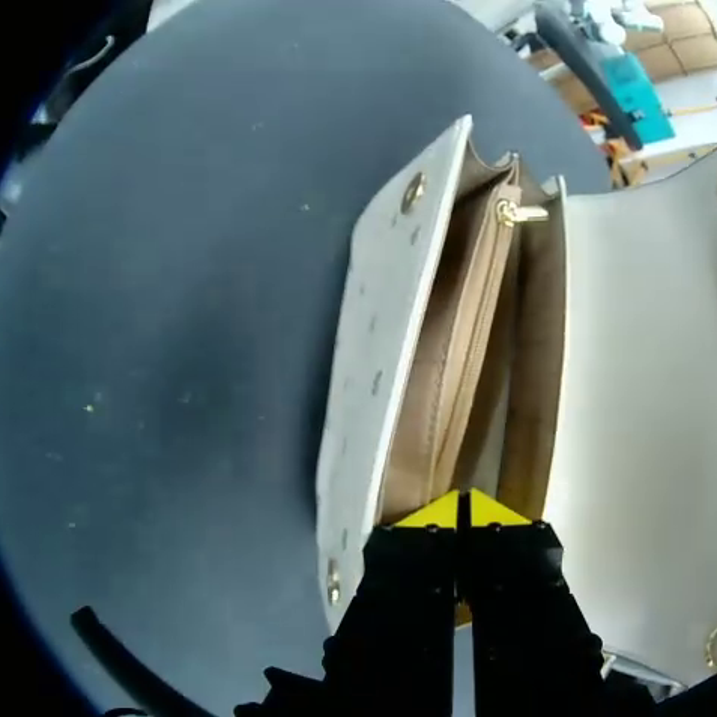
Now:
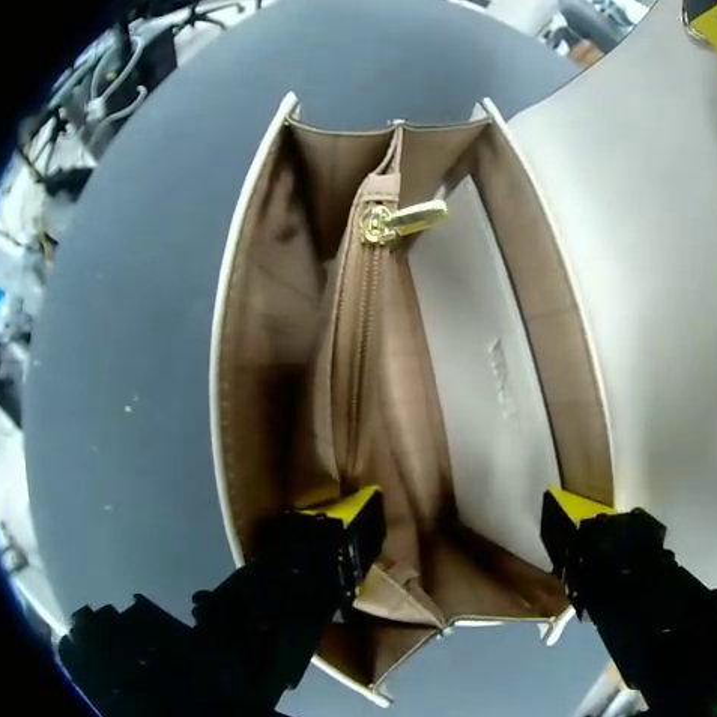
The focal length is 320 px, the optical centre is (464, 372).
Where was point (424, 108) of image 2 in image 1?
[404, 107]
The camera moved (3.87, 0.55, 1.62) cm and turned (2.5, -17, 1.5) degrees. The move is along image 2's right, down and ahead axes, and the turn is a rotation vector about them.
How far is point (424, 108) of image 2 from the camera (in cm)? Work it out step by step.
Match in image 1: (404, 107)
Lens distortion: too large to triangulate
Depth ≈ 20.1 cm
